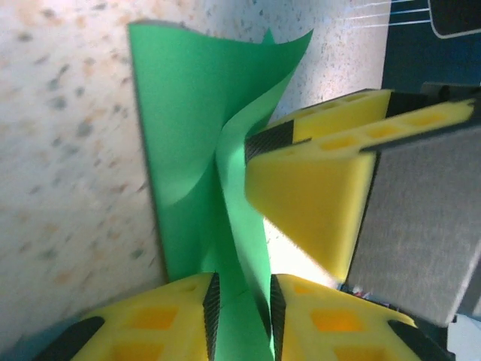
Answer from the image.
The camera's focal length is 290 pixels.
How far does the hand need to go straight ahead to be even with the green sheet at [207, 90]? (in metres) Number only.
0.025
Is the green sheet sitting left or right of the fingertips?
left
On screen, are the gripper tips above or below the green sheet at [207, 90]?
below
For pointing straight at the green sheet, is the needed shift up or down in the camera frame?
up
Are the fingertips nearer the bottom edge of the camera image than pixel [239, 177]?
yes
